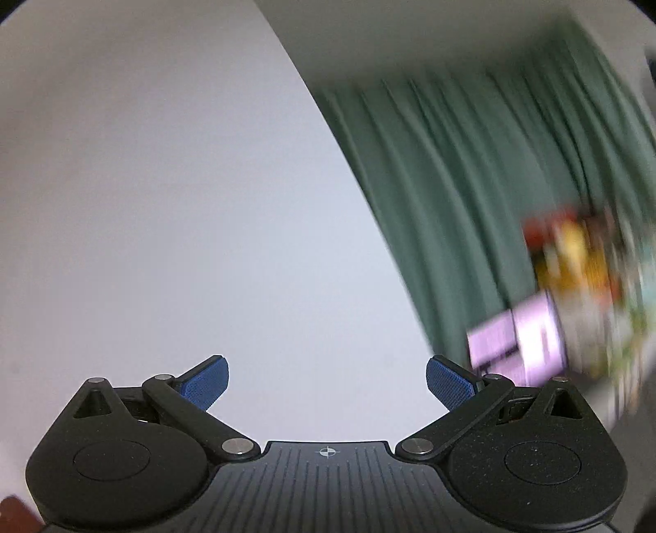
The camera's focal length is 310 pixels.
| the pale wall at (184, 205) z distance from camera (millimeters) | 523 |
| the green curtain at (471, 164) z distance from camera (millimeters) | 1272 |
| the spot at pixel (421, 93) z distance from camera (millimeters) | 1282 |
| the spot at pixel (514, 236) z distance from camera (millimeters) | 1252 |
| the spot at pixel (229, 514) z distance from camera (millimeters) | 44 |
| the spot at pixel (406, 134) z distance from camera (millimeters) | 1271 |
